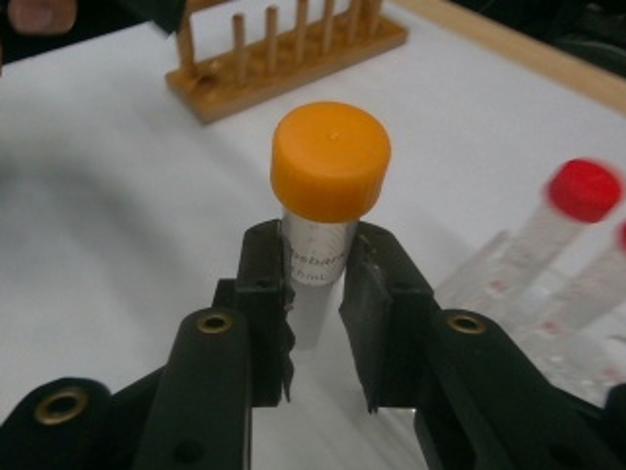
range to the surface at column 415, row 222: 299 mm
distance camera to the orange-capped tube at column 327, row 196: 60 mm
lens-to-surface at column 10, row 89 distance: 359 mm
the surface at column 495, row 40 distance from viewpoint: 502 mm
